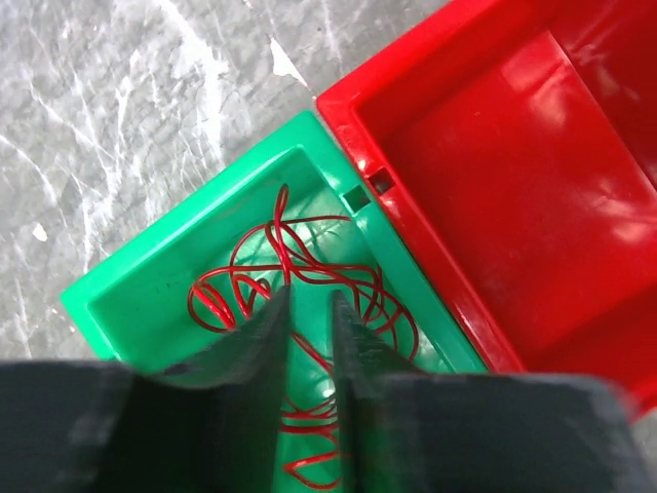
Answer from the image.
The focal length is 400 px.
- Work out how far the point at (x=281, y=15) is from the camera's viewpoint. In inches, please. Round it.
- approximately 8 inches
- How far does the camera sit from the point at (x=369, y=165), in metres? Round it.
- approximately 0.13 metres
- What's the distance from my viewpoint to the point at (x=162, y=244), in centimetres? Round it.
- approximately 14 centimetres
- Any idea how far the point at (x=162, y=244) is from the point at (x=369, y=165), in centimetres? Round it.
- approximately 8 centimetres
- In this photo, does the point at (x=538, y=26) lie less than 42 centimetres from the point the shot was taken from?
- yes
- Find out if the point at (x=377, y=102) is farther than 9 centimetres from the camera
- yes
